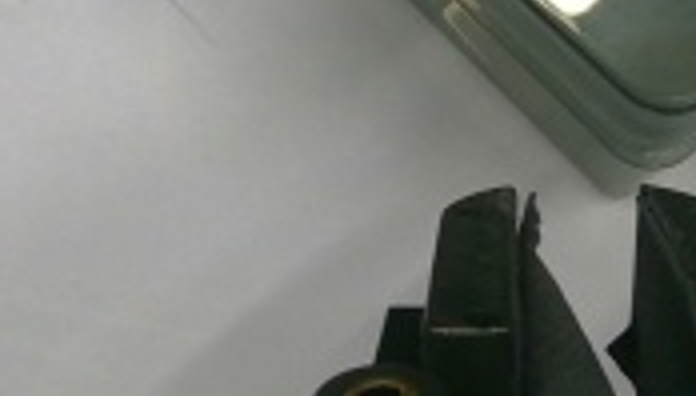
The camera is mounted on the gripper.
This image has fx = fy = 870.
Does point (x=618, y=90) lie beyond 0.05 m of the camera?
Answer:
yep
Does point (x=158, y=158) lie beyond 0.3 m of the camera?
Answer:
nope
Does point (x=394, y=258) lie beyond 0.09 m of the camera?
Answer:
yep
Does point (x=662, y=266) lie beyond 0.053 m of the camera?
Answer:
yep
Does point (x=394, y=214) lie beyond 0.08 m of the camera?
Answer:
yep
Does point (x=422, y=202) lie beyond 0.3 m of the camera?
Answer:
nope
